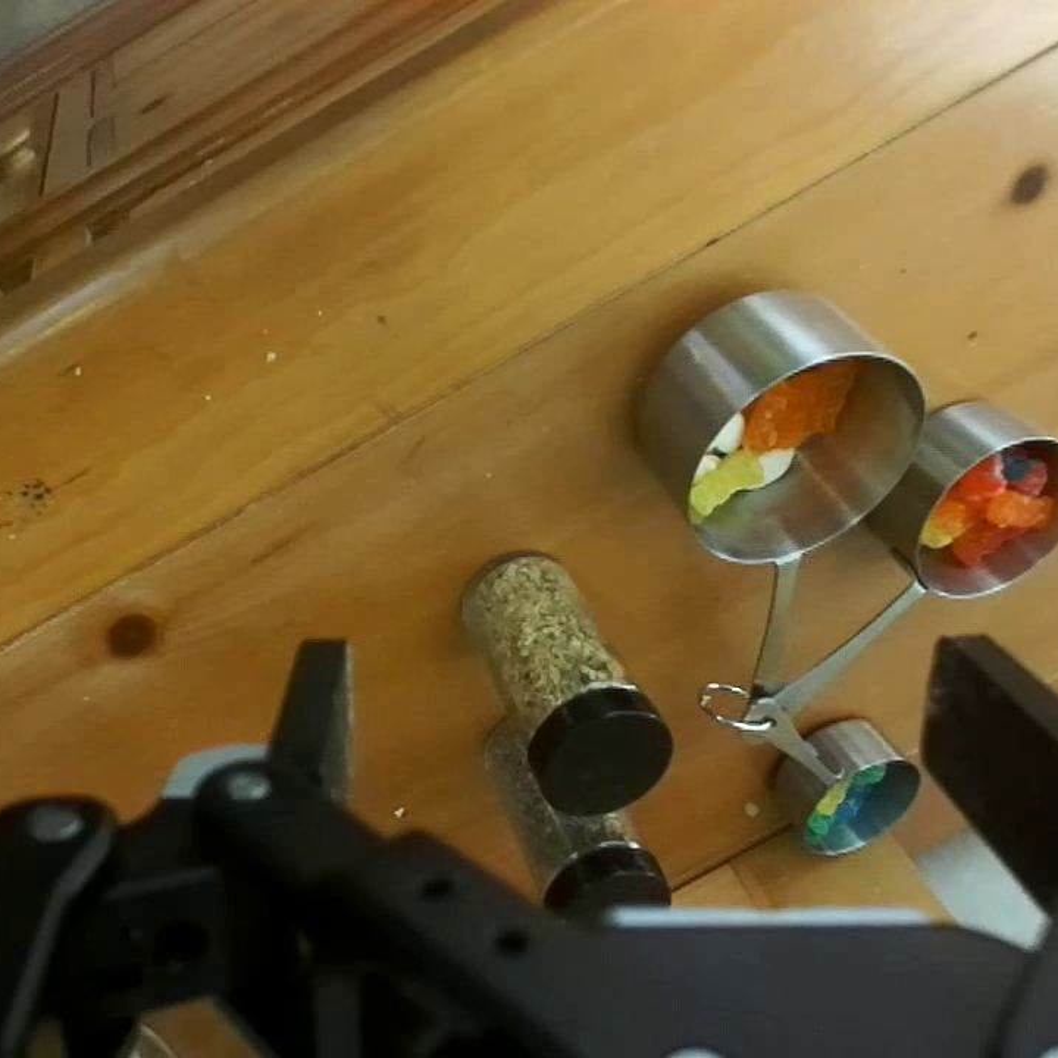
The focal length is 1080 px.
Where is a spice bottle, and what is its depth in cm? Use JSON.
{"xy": [589, 729], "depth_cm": 32.6}
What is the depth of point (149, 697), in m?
0.385
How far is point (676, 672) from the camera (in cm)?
44.9
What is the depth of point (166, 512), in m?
0.346
